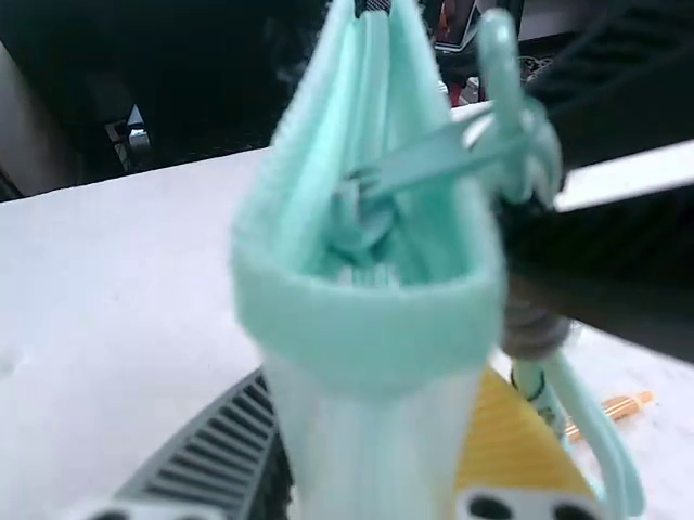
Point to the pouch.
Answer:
(363, 314)

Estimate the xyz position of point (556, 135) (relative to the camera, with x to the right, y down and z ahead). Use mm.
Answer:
(36, -21, 84)

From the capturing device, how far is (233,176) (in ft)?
1.467

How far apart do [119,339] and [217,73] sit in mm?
391

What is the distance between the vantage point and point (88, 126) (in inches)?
53.36

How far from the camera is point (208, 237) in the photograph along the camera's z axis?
387 millimetres

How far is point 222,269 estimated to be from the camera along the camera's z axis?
359mm

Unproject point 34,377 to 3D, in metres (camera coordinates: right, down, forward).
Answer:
(-0.193, 0.072, 0.302)

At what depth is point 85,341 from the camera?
320mm

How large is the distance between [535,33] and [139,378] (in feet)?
8.090

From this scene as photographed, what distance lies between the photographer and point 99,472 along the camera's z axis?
25.6cm

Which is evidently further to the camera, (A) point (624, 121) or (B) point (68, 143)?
(B) point (68, 143)

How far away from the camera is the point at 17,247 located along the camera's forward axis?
1.296ft

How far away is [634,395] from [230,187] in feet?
1.109

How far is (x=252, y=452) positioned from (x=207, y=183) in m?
0.358

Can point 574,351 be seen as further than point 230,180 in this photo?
No

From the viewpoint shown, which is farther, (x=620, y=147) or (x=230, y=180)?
(x=230, y=180)

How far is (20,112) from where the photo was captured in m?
1.100
